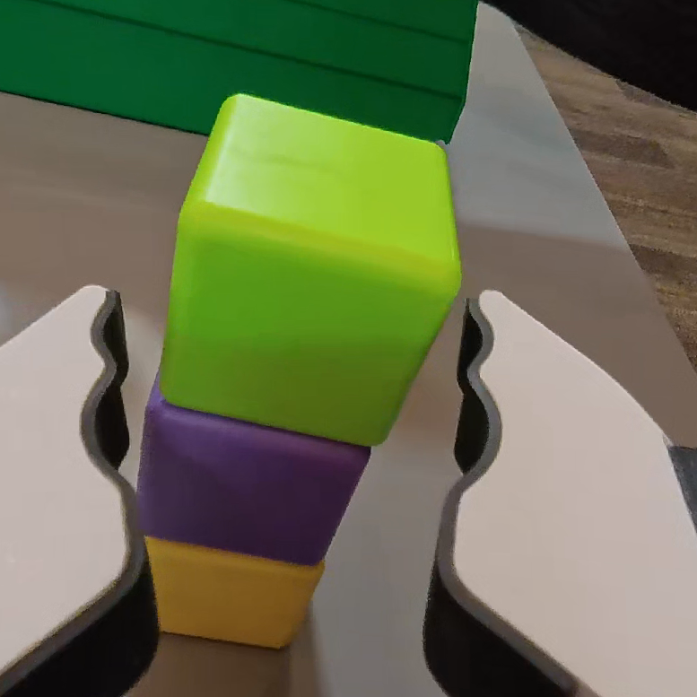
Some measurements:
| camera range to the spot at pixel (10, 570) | 2.8 in. |
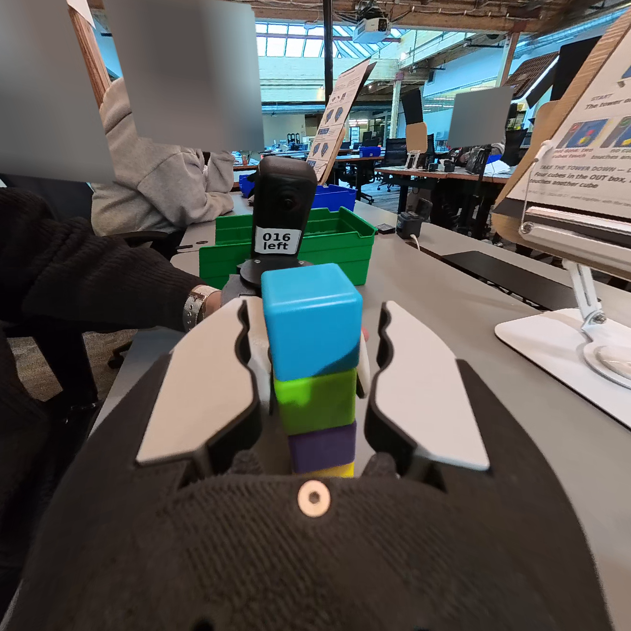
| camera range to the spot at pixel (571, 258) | 9.6 in. |
